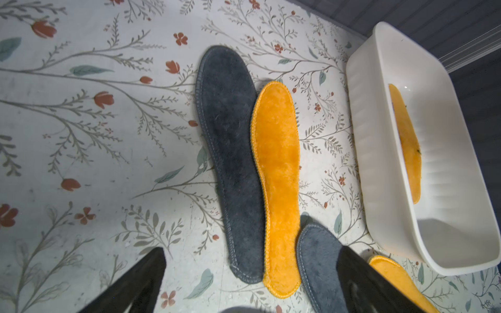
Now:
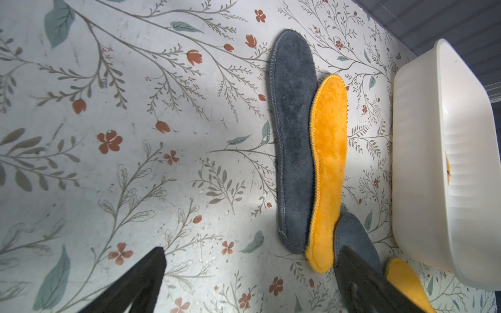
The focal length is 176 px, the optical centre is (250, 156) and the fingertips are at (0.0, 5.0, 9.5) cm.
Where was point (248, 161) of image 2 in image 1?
[183, 196]
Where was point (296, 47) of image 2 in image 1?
[225, 63]
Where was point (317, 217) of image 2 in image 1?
[270, 238]
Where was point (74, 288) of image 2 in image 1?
out of view
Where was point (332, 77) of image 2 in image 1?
[271, 85]
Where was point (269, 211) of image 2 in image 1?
[216, 244]
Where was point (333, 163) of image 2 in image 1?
[283, 175]
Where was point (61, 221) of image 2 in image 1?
out of view
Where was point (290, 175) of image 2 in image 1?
[233, 200]
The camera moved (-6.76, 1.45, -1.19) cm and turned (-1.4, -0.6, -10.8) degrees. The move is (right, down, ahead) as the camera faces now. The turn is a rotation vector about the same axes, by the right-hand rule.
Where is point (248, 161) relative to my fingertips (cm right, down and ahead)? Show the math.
Match in image 1: (183, 196)
Lens distortion: small
Without the rotation = (183, 196) rotated by (1.4, 0.6, 10.8) degrees = (180, 178)
Disparity in x = 180 − 248 = -68 px
Pixels from centre = 180 − 250 = -70 px
Depth = (focal length × move right − pixels from centre × move ahead) ÷ disparity = (176 × (-6.76) − (-70) × (-1.19)) ÷ (-68) = (-1189.76 − 83.3) ÷ (-68) = -1273.06 ÷ (-68) = 18.7 cm
Right of the camera = (x − centre x) × depth ÷ focal length = (248 − 250) × 18.7 ÷ 176 = -0.2 cm
Down from the camera = (y − centre y) × depth ÷ focal length = (161 − 156) × 18.7 ÷ 176 = 0.5 cm
Offset = (right, down, depth) − fingertips = (-0.2, 0.5, 18.7) − (0.0, 5.0, 9.5) = (-0.2, -4.5, 9.2) cm
Between the fingers? no
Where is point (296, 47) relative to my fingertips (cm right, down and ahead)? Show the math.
Match in image 1: (225, 63)
Lens distortion: small
Without the rotation = (225, 63) rotated by (1.4, 0.6, 10.8) degrees = (245, 55)
Disparity in x = 245 − 296 = -51 px
Pixels from centre = 245 − 250 = -5 px
Depth = (focal length × move right − pixels from centre × move ahead) ÷ disparity = (176 × (-6.76) − (-5) × (-1.19)) ÷ (-51) = (-1189.76 − 5.95) ÷ (-51) = -1195.71 ÷ (-51) = 23.4 cm
Right of the camera ≈ 6.1 cm
Down from the camera ≈ -13.5 cm
Offset = (right, down, depth) − fingertips = (6.1, -13.5, 23.4) − (0.0, 5.0, 9.5) = (6.1, -18.5, 13.9) cm
Between the fingers? no
